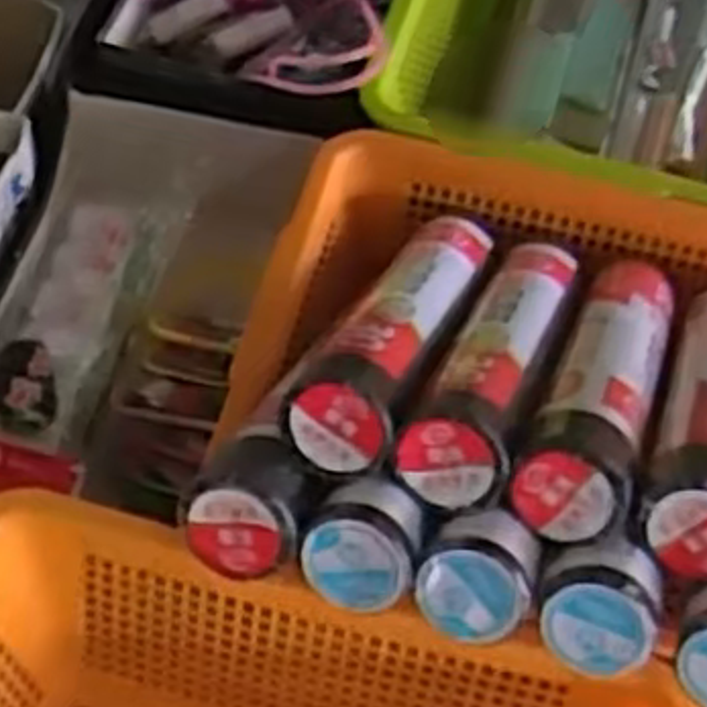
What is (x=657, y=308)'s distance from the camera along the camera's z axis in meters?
0.75

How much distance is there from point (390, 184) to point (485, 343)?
0.620 feet

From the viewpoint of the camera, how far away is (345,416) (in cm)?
60.7

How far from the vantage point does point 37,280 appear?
0.82 meters

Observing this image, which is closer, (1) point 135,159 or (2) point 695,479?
(2) point 695,479

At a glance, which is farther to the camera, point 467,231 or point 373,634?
point 467,231

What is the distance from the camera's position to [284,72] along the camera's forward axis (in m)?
0.84

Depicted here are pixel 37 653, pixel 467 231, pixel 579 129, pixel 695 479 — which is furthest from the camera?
pixel 579 129

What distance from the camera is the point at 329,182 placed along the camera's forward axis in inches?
32.13

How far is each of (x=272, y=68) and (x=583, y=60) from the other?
29.1 cm

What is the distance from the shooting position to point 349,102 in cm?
83.6

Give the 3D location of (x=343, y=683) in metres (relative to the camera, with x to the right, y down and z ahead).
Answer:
(-0.005, 0.170, 0.691)

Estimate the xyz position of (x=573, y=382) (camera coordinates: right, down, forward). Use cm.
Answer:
(10.8, 1.4, 65.4)

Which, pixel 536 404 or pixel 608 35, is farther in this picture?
pixel 608 35

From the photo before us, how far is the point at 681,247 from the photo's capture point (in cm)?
81.9

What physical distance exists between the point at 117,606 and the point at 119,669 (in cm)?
4.7

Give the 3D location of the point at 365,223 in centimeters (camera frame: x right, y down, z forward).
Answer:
(0.8, -8.3, 84.0)

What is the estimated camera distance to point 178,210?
887 millimetres

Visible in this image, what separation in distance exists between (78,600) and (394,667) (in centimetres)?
17.0

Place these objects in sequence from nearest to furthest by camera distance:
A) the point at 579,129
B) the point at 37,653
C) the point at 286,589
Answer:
the point at 286,589, the point at 37,653, the point at 579,129

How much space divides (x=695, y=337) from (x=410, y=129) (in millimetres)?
218

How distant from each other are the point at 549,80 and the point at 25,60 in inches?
15.93

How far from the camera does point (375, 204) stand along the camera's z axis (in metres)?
0.84
